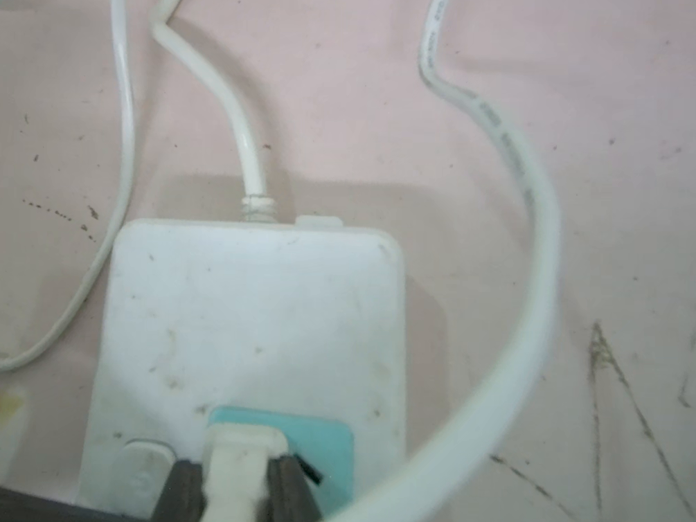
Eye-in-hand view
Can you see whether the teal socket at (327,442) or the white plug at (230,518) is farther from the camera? the teal socket
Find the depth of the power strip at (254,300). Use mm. 113 mm
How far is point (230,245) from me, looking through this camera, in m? 0.116 m
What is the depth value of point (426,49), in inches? 6.4 in
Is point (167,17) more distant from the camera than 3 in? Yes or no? yes
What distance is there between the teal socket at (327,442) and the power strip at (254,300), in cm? 3.3 cm
